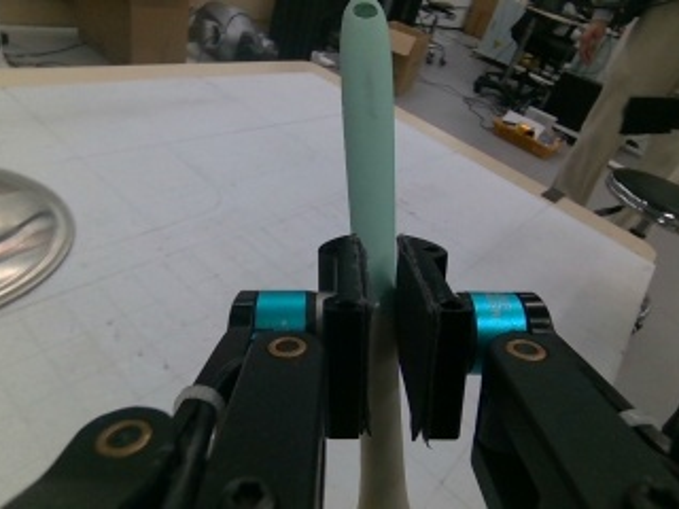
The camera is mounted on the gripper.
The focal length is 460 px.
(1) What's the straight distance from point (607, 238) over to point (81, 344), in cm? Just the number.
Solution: 49.8
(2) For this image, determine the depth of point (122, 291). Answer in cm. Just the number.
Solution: 25.0
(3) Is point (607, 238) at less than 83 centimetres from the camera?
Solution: Yes
